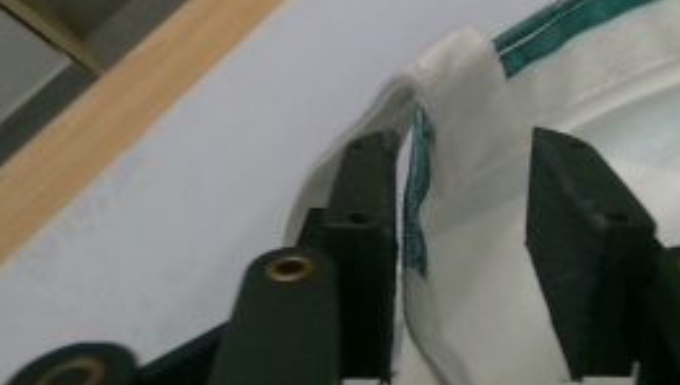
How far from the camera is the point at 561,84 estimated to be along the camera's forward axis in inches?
8.30

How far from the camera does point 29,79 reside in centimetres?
128.2

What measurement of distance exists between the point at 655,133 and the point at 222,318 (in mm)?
200

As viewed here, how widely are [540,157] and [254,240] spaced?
0.197 metres

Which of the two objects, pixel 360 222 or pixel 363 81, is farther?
pixel 363 81

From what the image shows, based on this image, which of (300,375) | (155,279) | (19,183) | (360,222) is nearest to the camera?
(300,375)

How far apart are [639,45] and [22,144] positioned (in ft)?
4.644

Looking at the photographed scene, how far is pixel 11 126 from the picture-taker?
131.2 cm

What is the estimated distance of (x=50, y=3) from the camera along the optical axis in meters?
1.545

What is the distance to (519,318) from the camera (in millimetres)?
201

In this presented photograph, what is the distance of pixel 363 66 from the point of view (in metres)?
0.293

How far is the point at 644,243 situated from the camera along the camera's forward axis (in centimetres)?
7.0

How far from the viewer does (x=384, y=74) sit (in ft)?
0.936

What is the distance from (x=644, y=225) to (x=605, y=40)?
0.166m

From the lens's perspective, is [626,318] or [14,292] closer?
[626,318]

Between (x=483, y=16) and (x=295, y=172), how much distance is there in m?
0.123

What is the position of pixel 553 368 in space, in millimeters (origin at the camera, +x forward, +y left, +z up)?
(191, -73, -60)

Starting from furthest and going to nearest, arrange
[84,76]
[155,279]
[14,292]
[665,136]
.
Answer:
[84,76], [14,292], [155,279], [665,136]

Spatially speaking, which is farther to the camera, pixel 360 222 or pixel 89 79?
pixel 89 79

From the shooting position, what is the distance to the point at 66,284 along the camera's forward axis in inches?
12.12

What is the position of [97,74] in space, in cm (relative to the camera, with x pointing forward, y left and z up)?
(135.5, 55.6, 27.8)

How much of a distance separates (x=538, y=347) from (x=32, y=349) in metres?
0.242

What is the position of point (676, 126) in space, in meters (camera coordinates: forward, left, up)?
(0.205, -0.131, 0.026)
